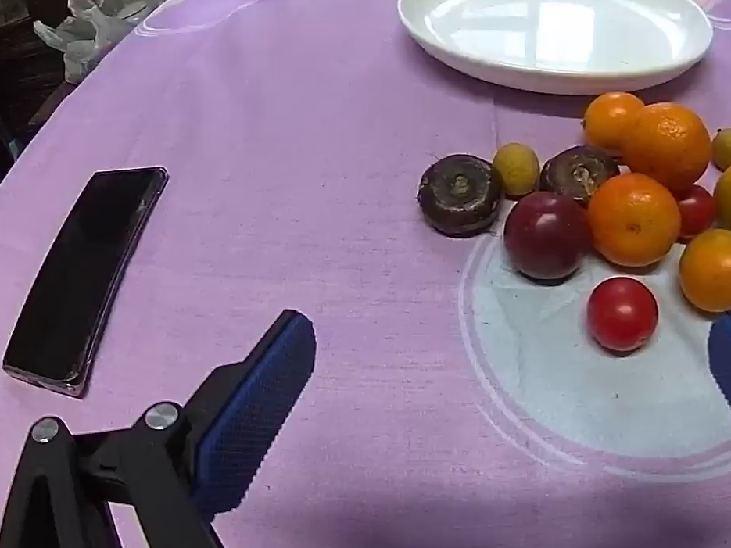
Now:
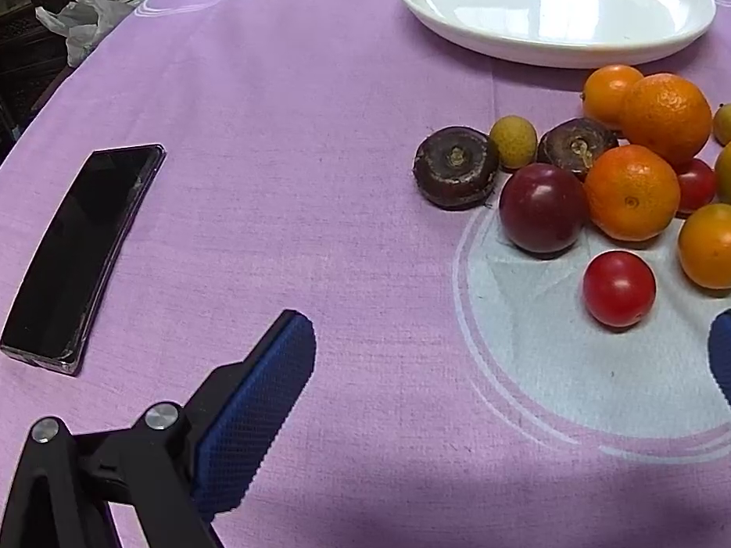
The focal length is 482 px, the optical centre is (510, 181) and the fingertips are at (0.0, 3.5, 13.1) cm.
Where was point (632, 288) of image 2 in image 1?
[635, 313]
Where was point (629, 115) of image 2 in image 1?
[630, 142]
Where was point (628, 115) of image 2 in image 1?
[629, 142]
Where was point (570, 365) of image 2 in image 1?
[574, 388]
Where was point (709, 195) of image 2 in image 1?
[709, 219]
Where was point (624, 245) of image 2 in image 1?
[626, 271]
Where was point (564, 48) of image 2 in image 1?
[564, 75]
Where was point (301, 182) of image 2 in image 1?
[303, 207]
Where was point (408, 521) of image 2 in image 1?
[416, 542]
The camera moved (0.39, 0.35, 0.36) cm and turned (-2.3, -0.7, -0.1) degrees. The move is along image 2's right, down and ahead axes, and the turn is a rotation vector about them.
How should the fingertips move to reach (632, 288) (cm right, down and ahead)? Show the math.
Match in image 1: (635, 313)
Lens distortion: small
Without the rotation = (635, 313) rotated by (2.3, 0.7, 0.1) degrees = (640, 293)
Parallax in x = 640 - 632 = 8 px, too small to triangulate
Depth ≈ 18.0 cm
Right of the camera ≈ 4.8 cm
Down from the camera ≈ 4.2 cm
From the fingertips = (right, down, depth) - fingertips = (4.8, 4.2, 18.0) - (0.0, 3.5, 13.1) = (4.8, 0.7, 4.9) cm
Between the fingers? no
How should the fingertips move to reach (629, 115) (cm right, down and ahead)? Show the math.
Match in image 1: (630, 142)
Lens distortion: small
Without the rotation = (630, 142) rotated by (2.3, 0.7, 0.1) degrees = (637, 123)
Parallax in x = 637 - 629 = 8 px, too small to triangulate
Depth ≈ 21.6 cm
Right of the camera ≈ 5.5 cm
Down from the camera ≈ -3.1 cm
From the fingertips = (right, down, depth) - fingertips = (5.5, -3.1, 21.6) - (0.0, 3.5, 13.1) = (5.5, -6.6, 8.5) cm
Between the fingers? no
